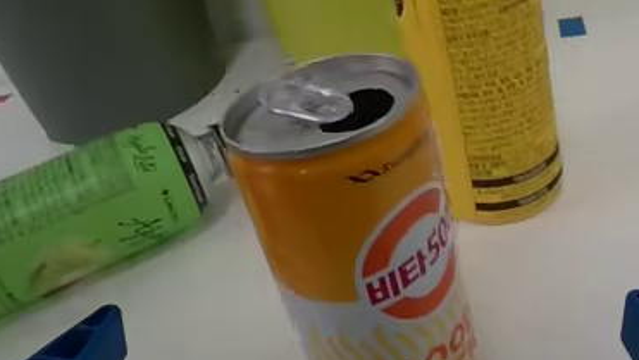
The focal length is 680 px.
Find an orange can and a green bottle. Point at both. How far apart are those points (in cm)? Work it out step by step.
Orange can: at (347, 192), depth ≈ 15.4 cm
Green bottle: at (24, 236), depth ≈ 32.8 cm
Difference across the image ≈ 17.0 cm
Depth difference = 32.8 - 15.4 = 17.4 cm
Total distance = √(difference across the image² + depth difference²) = √(17.0² + 17.4²) = 24.3 cm
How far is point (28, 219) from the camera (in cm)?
33.0
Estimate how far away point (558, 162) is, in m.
0.328
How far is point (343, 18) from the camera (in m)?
0.451
